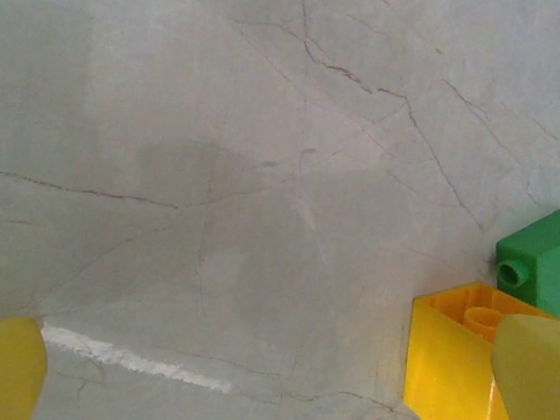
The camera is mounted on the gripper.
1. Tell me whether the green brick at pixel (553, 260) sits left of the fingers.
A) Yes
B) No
B)
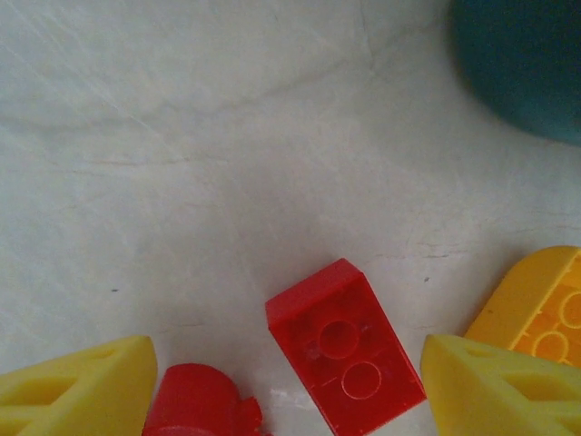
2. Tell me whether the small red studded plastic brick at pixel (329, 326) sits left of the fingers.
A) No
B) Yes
A)
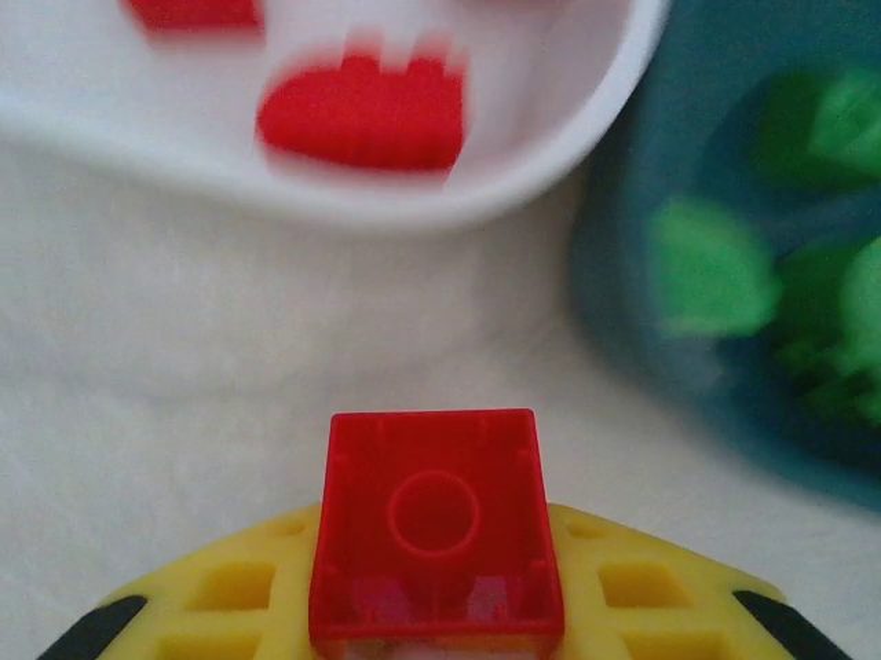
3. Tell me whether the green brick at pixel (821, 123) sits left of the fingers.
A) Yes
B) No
B)
